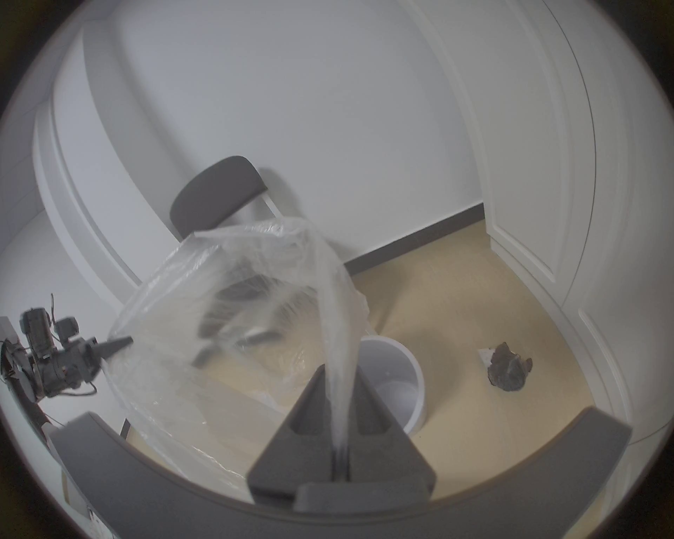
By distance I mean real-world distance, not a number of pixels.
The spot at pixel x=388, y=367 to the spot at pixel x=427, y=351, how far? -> 16.5 cm
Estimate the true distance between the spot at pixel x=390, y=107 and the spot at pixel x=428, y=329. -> 79.9 cm
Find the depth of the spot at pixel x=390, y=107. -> 51.2 cm
